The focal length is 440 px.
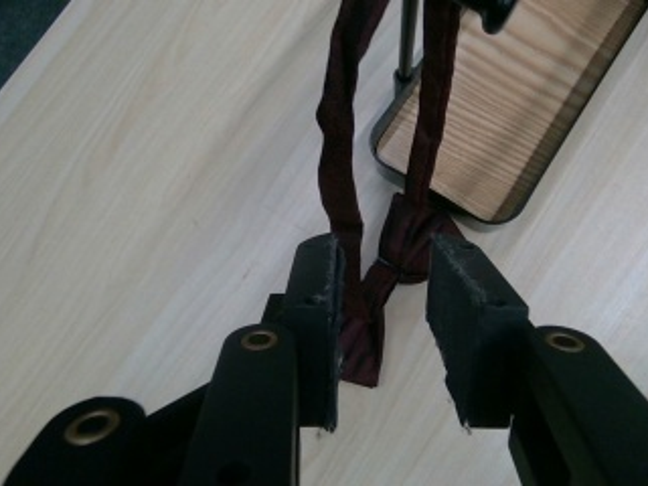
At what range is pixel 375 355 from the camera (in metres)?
0.263

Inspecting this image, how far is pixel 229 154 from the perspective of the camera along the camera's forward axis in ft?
1.024

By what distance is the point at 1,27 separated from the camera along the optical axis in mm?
1221

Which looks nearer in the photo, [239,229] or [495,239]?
[495,239]

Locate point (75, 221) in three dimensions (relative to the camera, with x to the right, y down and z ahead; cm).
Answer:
(-17.9, -1.5, 32.7)

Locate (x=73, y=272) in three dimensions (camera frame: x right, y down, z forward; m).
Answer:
(-0.177, 0.021, 0.321)

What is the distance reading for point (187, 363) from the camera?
0.963 ft

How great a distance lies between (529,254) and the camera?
264 millimetres

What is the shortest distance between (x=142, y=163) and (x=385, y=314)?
205mm

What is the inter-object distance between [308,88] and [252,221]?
102mm

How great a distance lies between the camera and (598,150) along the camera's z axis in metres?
0.267

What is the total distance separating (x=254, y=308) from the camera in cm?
29.1

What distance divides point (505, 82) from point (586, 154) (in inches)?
2.71

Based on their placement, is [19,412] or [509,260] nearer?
[509,260]

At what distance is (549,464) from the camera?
2.46 inches

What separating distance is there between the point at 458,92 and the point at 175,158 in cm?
20.1

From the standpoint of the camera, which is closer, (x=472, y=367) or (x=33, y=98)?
(x=472, y=367)
